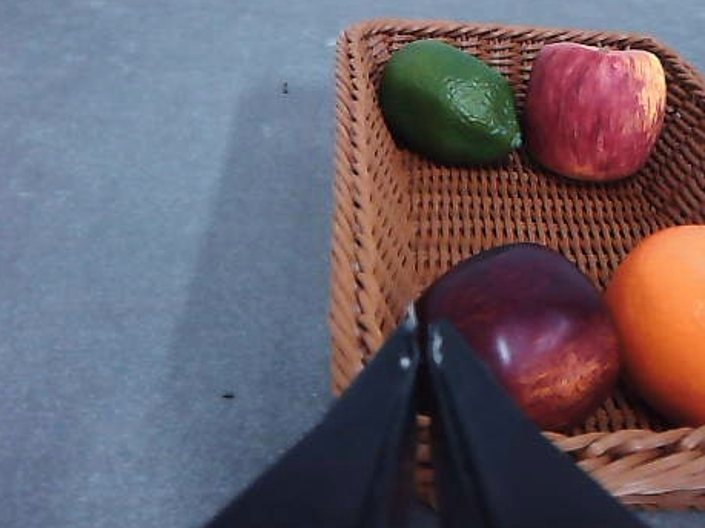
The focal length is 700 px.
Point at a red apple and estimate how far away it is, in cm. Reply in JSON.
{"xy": [596, 100], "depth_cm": 33.4}
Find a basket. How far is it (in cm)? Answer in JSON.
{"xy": [412, 215], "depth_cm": 33.6}
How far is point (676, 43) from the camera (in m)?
0.601
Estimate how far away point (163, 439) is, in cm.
23.5
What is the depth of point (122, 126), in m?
0.399
